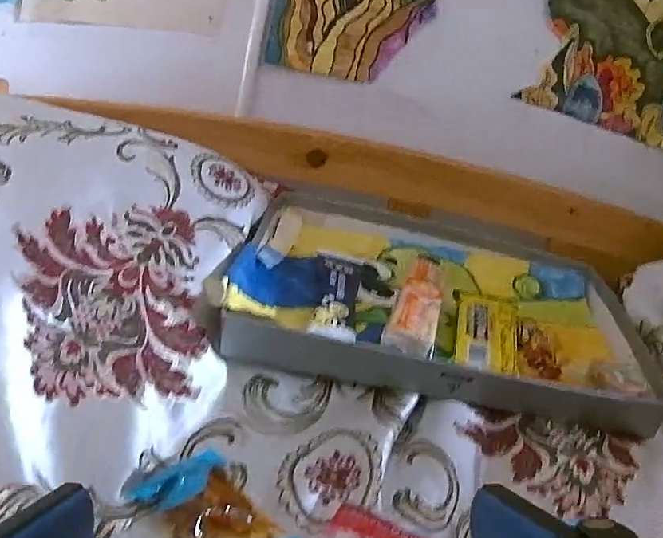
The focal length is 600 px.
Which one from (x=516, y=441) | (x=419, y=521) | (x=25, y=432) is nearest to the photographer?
(x=25, y=432)

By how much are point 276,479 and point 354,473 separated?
0.05m

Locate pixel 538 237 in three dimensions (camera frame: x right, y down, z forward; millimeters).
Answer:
(227, -39, 622)

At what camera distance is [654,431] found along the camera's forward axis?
15.80 inches

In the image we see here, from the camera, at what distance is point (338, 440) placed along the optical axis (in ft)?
1.20

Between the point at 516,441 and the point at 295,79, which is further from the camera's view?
the point at 295,79

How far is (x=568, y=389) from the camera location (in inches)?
15.26

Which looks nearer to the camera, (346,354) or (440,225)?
(346,354)

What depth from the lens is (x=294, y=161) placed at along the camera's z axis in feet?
1.99

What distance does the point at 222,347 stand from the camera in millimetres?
407

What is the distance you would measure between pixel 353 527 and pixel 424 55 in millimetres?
520

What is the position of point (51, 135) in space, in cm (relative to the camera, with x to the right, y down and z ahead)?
(-22.7, -11.7, 44.1)

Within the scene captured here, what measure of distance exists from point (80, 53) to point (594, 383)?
0.64m

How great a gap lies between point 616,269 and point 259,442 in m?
0.47

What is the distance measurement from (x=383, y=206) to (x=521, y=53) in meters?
0.25

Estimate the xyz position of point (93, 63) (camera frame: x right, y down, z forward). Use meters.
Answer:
(-0.275, -0.253, 0.634)

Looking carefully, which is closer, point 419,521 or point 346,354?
point 419,521

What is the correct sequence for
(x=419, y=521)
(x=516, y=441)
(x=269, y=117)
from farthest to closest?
(x=269, y=117)
(x=516, y=441)
(x=419, y=521)

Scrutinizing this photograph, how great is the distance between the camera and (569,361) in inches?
18.54

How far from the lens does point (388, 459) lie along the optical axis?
354mm

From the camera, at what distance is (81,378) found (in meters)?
0.34

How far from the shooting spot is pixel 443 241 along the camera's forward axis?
0.62 meters

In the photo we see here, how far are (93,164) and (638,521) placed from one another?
483mm
